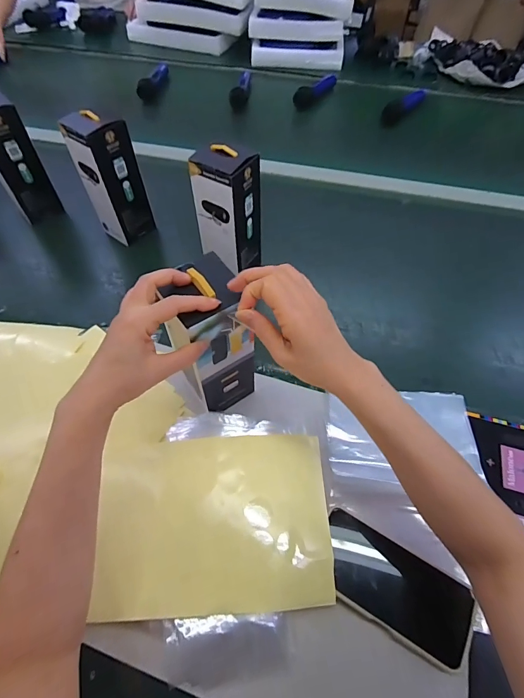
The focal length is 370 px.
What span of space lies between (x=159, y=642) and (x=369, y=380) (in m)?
0.306

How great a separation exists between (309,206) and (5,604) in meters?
0.866

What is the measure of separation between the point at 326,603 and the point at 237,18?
154.3cm

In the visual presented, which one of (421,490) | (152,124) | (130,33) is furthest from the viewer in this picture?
(130,33)

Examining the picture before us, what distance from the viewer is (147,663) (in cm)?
33.1

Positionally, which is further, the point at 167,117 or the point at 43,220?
the point at 167,117

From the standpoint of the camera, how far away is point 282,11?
1.143m

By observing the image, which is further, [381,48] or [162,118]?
[381,48]

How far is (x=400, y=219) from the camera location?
0.820 m

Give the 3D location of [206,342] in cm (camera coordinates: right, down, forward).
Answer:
(-5.3, -0.6, 35.2)

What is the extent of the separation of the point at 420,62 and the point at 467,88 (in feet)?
0.750

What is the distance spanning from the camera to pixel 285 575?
372 mm

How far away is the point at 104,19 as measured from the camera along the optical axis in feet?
4.557

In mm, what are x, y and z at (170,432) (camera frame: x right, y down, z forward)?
(-110, 100, 440)

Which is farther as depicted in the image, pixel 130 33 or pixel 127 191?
pixel 130 33

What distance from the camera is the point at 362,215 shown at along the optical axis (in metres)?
0.857

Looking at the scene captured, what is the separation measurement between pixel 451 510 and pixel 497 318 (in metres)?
0.599

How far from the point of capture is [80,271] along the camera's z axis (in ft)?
2.653

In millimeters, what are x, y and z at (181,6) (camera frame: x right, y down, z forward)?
(-273, -1161, 1245)

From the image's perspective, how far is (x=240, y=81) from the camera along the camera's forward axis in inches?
42.14

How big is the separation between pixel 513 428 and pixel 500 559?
243 mm

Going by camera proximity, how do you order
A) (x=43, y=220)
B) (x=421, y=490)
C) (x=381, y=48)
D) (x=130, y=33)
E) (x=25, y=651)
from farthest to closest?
(x=130, y=33), (x=381, y=48), (x=43, y=220), (x=421, y=490), (x=25, y=651)

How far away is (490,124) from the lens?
106.8 centimetres
